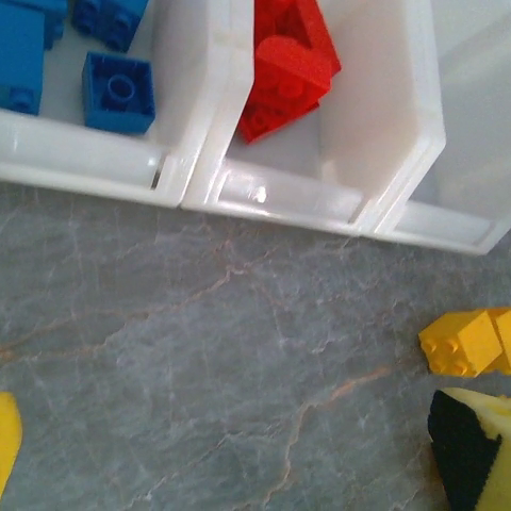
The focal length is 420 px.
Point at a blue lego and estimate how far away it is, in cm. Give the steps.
Pixel: (118, 92)
Edges: (83, 93), (152, 93)
Size in pixels = 152 - 83 = 69 px
Real size ~ 3.4 cm
Distance = focal length * real size / size in pixels = 420 * 3.4 / 69 = 20.7 cm
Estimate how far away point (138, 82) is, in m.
0.219
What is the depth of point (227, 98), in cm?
17.3
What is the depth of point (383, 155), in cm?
23.6
